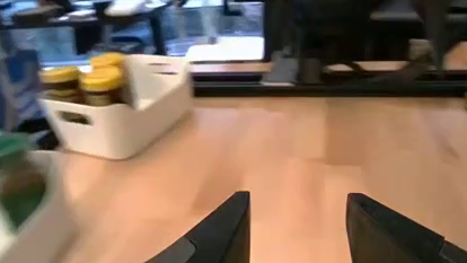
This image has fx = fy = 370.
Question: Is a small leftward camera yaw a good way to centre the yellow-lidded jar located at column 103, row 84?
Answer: yes

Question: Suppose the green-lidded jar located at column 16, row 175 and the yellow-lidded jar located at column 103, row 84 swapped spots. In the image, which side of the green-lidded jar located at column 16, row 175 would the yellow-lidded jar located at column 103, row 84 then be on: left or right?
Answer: left

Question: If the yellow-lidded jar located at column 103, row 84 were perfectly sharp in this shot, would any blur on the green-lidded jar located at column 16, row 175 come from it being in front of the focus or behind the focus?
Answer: in front of the focus

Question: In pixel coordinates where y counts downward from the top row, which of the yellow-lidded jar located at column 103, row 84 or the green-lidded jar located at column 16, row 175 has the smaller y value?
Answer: the yellow-lidded jar

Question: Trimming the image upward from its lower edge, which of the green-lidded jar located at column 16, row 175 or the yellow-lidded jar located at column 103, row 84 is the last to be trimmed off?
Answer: the yellow-lidded jar

